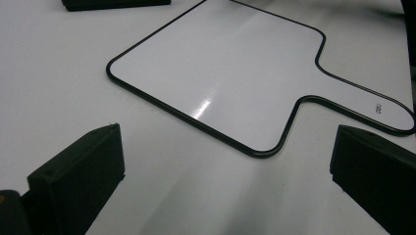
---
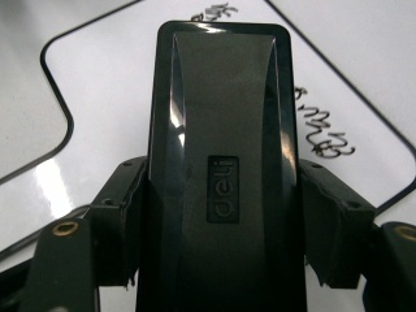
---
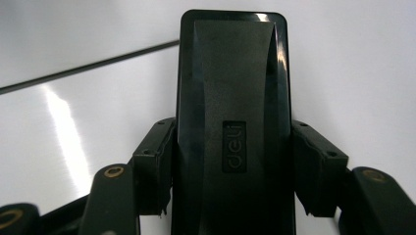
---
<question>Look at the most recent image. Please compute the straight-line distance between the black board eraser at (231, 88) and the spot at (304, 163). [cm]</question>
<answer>3.6 centimetres</answer>
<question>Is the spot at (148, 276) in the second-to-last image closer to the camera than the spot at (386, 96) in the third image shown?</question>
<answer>Yes</answer>
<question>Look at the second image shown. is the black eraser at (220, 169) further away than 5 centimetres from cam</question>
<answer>Yes</answer>
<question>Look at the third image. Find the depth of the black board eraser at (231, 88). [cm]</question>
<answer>7.9 centimetres</answer>
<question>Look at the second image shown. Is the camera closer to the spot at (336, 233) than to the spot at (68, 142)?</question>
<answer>Yes</answer>
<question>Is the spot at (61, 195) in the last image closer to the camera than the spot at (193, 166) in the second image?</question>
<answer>No</answer>
